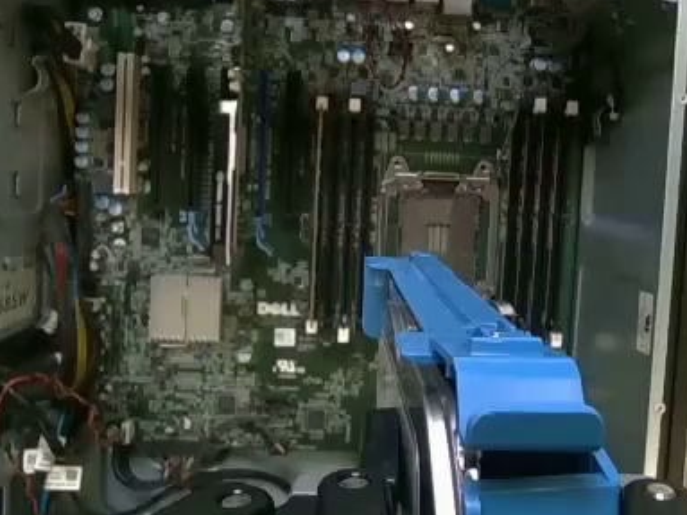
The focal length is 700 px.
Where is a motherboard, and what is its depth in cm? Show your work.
Location: (264, 146)
Endpoints: (81, 222), (574, 222)
Apparent size = 574 − 81 = 493 px
True size ≈ 31.2 cm
Depth = focal length × true size / apparent size = 700 × 31.2 / 493 = 44.3 cm
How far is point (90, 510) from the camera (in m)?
0.441
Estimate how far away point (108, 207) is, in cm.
43.5
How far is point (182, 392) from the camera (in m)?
0.451
